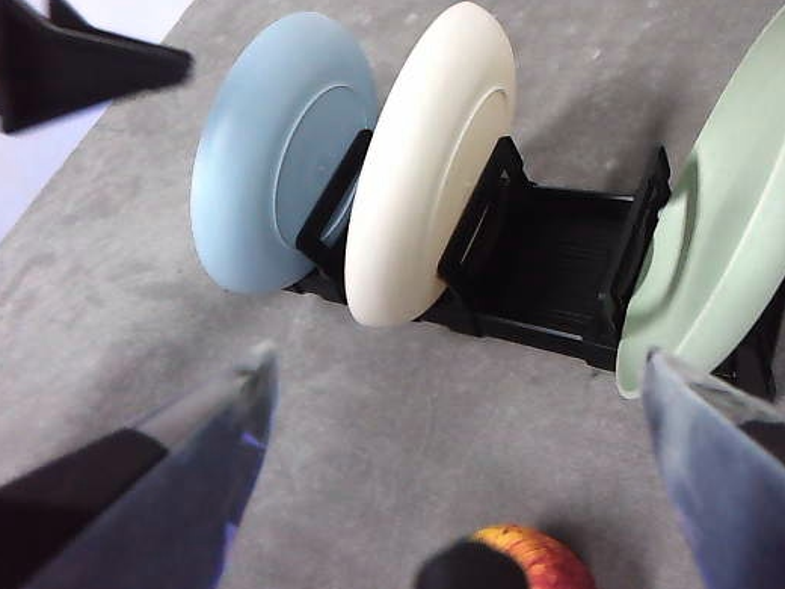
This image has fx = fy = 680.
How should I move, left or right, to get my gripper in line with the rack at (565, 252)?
right

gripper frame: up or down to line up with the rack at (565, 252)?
down

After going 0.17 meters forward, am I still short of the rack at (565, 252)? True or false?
true

